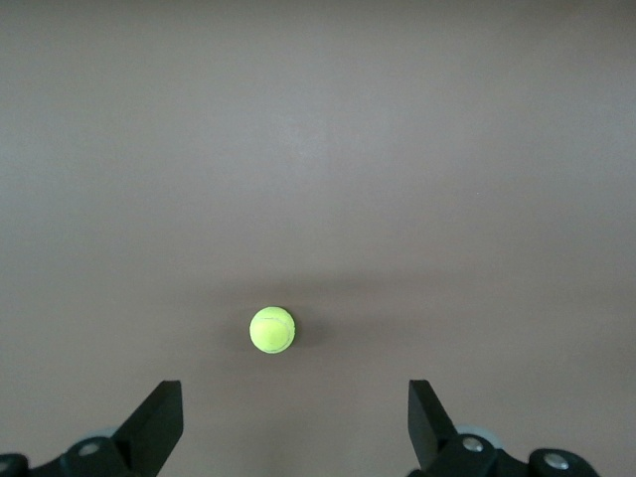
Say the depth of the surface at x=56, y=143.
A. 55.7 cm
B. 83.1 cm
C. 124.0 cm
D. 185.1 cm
A

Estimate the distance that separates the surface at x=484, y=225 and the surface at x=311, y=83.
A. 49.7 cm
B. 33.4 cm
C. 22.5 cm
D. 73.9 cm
B

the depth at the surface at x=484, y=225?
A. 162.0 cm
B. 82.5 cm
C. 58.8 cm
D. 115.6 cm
C

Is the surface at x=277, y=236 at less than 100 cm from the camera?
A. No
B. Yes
B

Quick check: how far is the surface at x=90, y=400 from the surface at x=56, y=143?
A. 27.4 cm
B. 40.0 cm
B

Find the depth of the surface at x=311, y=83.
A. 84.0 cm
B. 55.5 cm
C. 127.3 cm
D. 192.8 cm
B

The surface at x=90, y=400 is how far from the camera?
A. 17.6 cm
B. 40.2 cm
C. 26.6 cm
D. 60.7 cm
D

